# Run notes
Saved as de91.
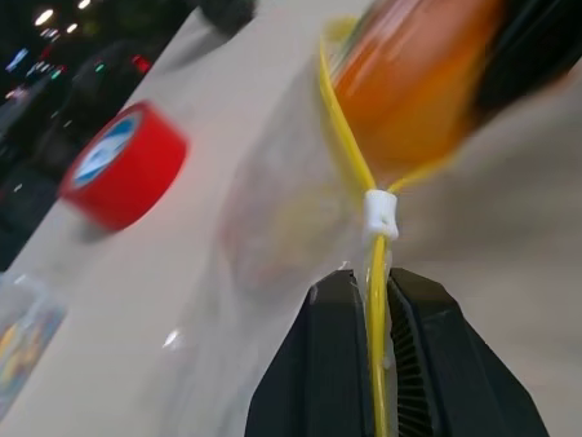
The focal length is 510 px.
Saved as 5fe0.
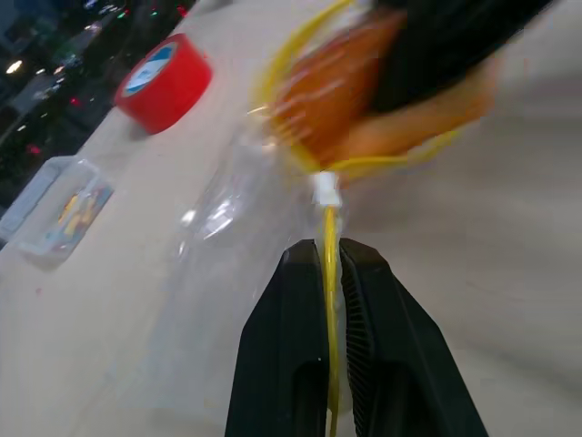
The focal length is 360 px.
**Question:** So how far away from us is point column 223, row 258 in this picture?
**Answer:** 21 cm

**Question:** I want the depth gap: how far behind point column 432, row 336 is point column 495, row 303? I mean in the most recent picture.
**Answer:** 5 cm

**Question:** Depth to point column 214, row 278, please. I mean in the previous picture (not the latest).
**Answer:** 29 cm

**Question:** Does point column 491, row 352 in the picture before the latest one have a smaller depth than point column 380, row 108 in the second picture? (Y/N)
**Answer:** Y

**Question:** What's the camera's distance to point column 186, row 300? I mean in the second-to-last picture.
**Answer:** 29 cm

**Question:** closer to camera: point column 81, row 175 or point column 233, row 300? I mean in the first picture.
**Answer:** point column 233, row 300

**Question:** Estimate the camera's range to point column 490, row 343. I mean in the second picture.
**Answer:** 11 cm

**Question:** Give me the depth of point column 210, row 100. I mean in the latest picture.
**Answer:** 37 cm

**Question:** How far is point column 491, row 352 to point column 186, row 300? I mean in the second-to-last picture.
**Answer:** 24 cm

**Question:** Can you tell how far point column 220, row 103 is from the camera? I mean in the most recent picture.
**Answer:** 35 cm

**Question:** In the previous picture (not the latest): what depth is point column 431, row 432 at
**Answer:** 6 cm

